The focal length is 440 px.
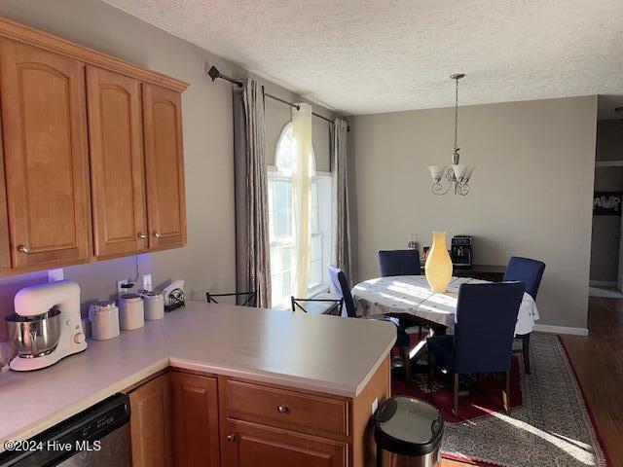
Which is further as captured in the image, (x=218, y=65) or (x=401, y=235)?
(x=401, y=235)

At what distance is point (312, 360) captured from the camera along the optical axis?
1.88 meters

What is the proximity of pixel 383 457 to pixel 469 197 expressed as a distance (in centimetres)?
412

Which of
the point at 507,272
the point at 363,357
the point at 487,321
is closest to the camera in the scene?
the point at 363,357

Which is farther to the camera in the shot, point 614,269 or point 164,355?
point 614,269

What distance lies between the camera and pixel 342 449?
67.0 inches

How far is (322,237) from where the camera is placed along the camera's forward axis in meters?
5.50

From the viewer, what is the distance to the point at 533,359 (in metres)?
4.28

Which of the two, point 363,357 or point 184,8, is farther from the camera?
point 184,8

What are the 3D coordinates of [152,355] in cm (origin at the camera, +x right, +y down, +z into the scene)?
(-71, 54, 194)

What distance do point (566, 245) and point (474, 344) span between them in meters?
2.74

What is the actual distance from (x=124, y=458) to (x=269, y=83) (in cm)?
322

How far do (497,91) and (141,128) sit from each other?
12.5 feet

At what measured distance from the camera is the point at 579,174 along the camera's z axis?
16.2 ft

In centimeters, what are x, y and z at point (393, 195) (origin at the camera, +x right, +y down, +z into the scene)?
(109, -51, 578)

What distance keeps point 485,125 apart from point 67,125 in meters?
4.72

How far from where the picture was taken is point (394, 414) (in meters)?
2.01

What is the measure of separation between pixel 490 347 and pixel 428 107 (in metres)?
3.30

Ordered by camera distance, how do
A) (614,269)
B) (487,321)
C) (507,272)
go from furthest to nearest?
(614,269) → (507,272) → (487,321)

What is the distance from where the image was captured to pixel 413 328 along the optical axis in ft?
17.5

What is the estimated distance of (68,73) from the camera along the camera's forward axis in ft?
5.88

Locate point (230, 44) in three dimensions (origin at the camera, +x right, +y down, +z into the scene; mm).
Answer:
(-560, -1304, 3012)

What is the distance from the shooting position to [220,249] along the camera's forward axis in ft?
10.9
